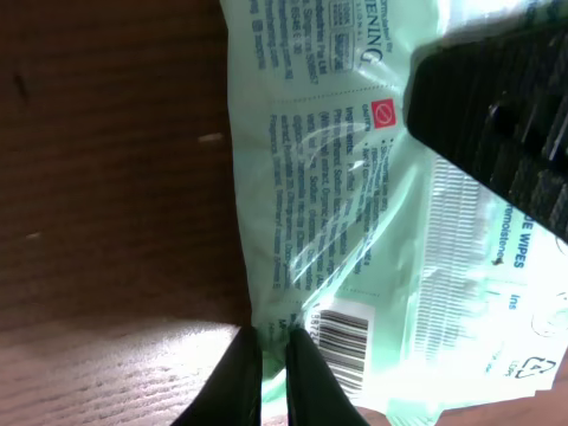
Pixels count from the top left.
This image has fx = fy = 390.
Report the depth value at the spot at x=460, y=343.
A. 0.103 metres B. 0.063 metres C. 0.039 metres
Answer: A. 0.103 metres
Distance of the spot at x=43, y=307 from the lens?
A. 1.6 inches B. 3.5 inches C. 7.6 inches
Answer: B. 3.5 inches
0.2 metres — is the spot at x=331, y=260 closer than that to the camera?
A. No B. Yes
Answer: B. Yes
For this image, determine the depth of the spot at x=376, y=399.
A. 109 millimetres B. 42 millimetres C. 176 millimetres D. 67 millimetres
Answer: A. 109 millimetres
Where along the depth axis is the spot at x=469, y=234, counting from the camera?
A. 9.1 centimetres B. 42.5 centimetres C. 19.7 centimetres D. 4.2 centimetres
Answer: A. 9.1 centimetres
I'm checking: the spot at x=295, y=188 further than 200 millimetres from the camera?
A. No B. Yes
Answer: A. No
